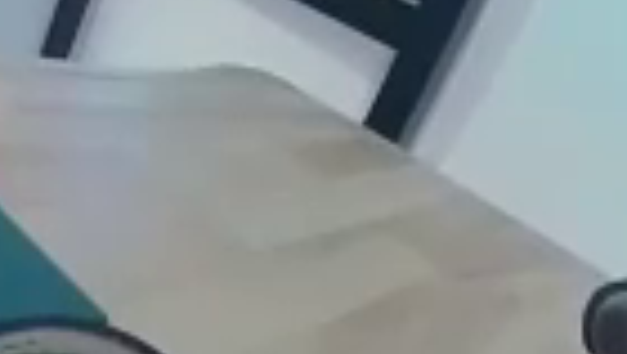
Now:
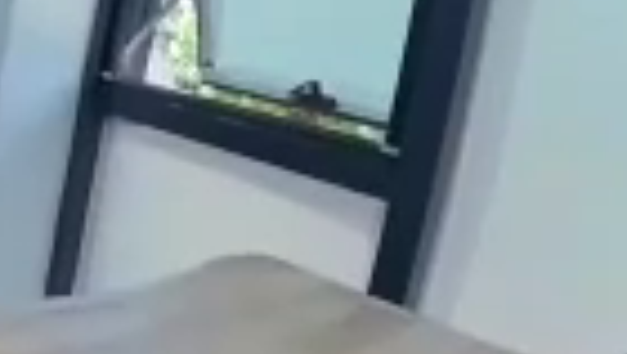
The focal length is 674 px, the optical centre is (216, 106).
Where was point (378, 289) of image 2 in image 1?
[374, 124]
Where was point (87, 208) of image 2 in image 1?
[88, 6]
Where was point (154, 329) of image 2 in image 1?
[156, 107]
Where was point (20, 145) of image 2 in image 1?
out of view
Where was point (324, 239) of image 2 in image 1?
[326, 73]
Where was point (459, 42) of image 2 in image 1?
out of view
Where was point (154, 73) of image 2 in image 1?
out of view
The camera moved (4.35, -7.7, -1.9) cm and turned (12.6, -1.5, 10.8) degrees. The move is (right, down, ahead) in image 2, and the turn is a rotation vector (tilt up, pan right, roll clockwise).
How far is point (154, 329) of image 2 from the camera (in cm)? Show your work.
Same point in image 1: (156, 107)
Lens distortion: too large to triangulate
Depth by eye: about 71.0 cm
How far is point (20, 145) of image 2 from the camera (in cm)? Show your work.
Same point in image 1: out of view, so can't triangulate
Depth by eye: about 167.3 cm
